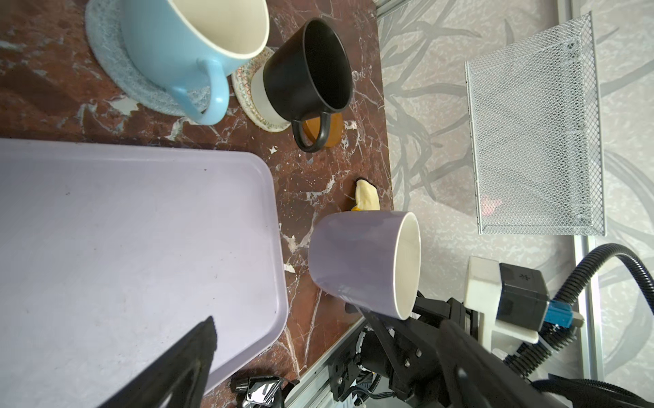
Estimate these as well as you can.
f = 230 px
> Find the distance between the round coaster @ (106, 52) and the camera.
184 mm.
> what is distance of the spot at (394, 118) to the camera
691 mm.
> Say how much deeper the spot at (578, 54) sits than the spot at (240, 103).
146 mm.
